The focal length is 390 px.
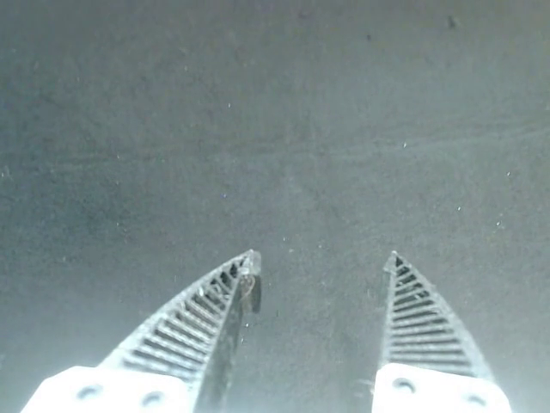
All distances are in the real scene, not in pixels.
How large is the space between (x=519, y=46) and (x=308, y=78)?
19.2cm

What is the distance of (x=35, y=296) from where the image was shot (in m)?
0.256

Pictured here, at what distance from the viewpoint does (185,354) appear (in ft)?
0.286

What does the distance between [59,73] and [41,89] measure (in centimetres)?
1.8

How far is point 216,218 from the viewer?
0.278 m

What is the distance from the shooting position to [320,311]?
272mm

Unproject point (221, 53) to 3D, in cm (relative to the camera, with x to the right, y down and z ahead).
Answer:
(-4.9, -12.1, 30.7)

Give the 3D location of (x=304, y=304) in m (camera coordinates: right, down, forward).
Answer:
(0.015, 0.068, 0.272)

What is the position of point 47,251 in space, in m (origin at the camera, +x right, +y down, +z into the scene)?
(-0.159, 0.030, 0.262)

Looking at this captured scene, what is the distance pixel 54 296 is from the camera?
25.7 centimetres

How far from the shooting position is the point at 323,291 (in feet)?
0.901

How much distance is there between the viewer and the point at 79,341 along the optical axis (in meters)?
0.253

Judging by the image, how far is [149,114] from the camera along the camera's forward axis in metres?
0.290

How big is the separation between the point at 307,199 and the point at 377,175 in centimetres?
5.9

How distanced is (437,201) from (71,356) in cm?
27.8

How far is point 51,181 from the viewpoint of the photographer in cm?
27.2

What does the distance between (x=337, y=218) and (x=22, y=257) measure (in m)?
0.218

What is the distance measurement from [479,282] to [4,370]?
329 millimetres
